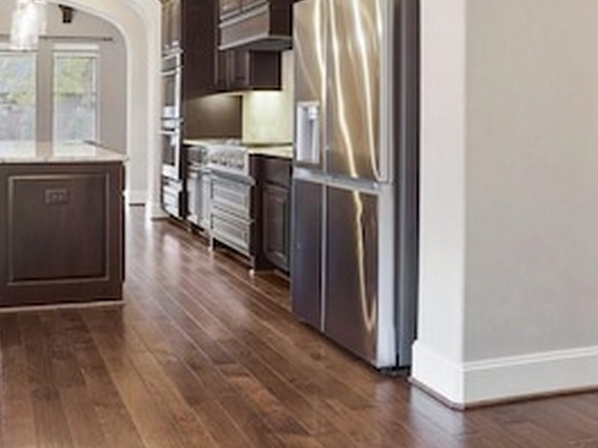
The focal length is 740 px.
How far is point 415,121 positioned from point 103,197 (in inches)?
78.2

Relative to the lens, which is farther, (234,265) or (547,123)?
(234,265)

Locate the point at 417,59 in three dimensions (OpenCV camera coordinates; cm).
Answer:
(49, -71, 325)

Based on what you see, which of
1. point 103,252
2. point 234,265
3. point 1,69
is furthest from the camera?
point 1,69

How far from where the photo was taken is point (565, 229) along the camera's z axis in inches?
127

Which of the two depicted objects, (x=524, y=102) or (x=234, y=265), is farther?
(x=234, y=265)

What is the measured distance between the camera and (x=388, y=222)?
10.9ft

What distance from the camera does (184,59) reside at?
6881 mm

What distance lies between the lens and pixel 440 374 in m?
3.14

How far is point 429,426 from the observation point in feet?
9.41

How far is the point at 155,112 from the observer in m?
7.92

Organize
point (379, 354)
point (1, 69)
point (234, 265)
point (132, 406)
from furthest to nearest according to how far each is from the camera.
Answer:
point (1, 69), point (234, 265), point (379, 354), point (132, 406)

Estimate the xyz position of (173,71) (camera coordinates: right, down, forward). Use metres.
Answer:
(-1.26, -1.53, 7.23)

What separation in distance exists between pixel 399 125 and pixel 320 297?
1.05 m

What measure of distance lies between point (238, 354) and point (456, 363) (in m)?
1.02

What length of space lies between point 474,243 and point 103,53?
453 inches

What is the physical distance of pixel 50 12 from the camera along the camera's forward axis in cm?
1248

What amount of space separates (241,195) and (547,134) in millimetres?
2953

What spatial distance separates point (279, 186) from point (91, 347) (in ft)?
6.79

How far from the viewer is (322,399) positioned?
3067mm

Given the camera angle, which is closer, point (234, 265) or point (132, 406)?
point (132, 406)

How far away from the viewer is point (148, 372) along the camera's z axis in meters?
3.25

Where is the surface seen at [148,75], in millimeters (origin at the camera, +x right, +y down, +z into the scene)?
(-1671, -1645, 7964)
